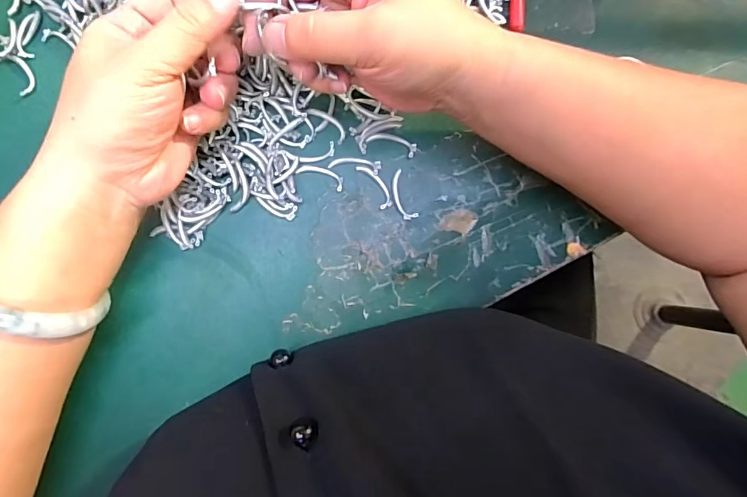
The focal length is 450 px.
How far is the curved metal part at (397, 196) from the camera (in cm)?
26.5
